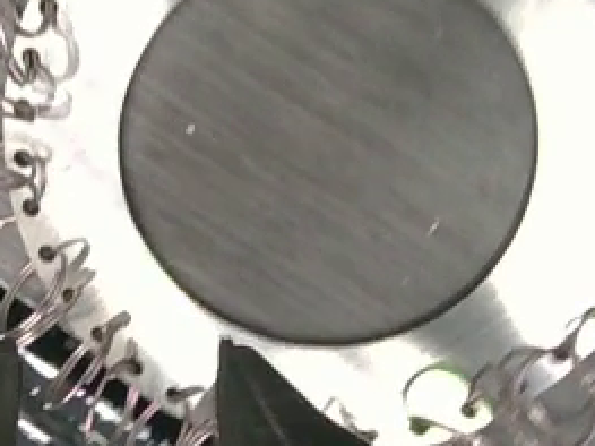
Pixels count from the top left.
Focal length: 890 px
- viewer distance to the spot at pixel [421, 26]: 18.5 centimetres.
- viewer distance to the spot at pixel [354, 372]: 20.4 centimetres.
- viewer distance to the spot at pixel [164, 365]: 20.6 centimetres.
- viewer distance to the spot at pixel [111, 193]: 19.6 centimetres.
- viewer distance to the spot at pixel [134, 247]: 19.9 centimetres.
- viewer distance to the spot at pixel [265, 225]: 19.7 centimetres.
